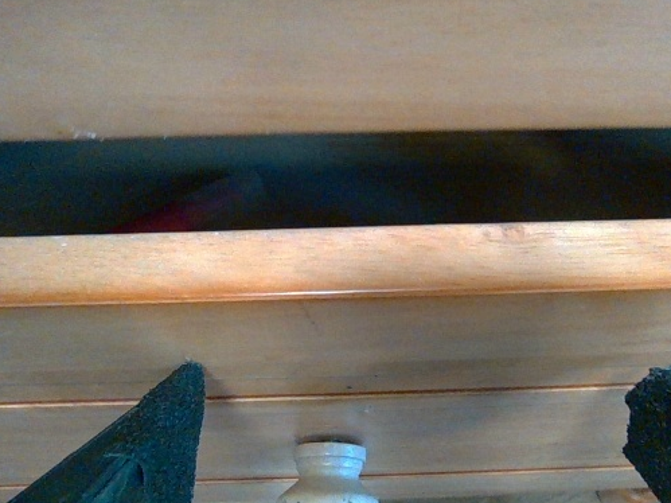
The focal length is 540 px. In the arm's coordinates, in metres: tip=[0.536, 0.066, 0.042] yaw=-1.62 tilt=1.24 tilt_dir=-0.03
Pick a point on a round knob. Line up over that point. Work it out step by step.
Round knob: pixel (330, 488)
Where the gripper would land: (411, 380)
Gap right in the picture: about -0.019 m
Gap up in the picture: about -0.008 m
Picture right, in the arm's axes = (cos(yaw), sin(yaw)) = (cos(-1.62), sin(-1.62)) = (-0.049, -0.999)
Picture up, in the arm's axes = (-sin(yaw), cos(yaw)) = (0.999, -0.049)
Move = gap right * picture right + gap up * picture up = -0.019 * (-0.049, -0.999) + (-0.008) * (0.999, -0.049) = (-0.007, 0.019) m
New position = tip + move = (0.536, 0.066) + (-0.007, 0.019) = (0.529, 0.085) m
Distance to move = sqrt((-0.007)^2 + 0.019^2) = 0.02025 m
Lined up before the move (within 0.02 m)? 0.02025 >= 0.02, so no
